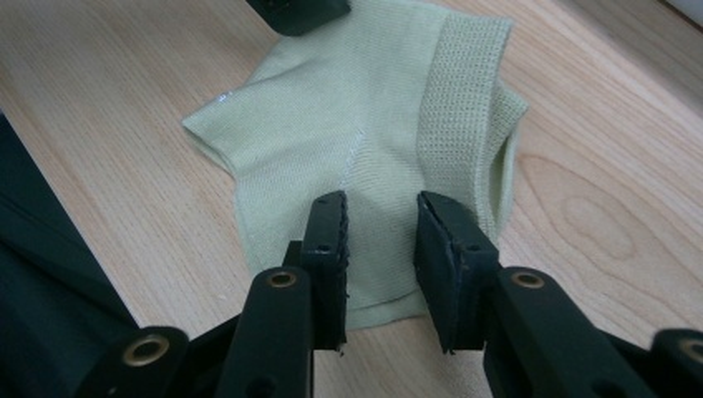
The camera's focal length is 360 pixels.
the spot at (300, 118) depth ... 11.2 centimetres.
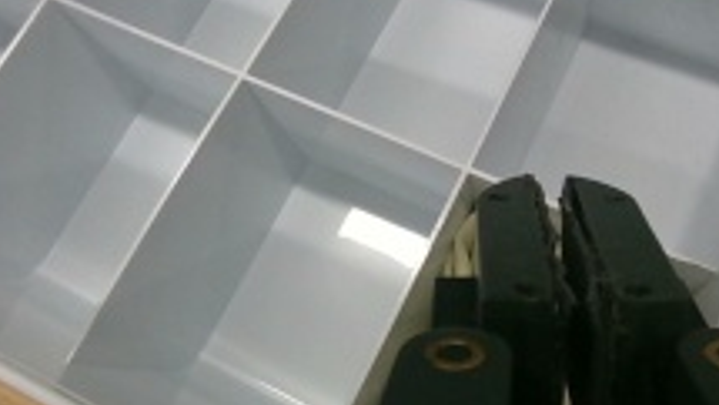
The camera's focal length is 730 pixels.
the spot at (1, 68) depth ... 20.0 centimetres.
